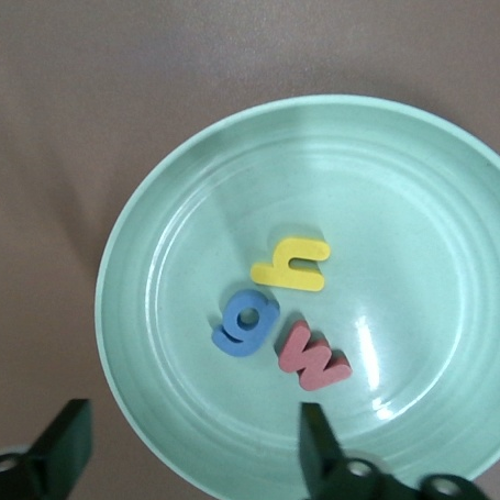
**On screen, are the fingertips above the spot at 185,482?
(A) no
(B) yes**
B

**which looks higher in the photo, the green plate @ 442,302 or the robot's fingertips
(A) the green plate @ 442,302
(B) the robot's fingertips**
A

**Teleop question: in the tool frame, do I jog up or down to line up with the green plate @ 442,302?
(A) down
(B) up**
B

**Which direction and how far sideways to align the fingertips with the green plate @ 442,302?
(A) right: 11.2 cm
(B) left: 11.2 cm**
A

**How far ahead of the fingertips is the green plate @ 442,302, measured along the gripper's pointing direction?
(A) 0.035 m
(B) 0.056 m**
A

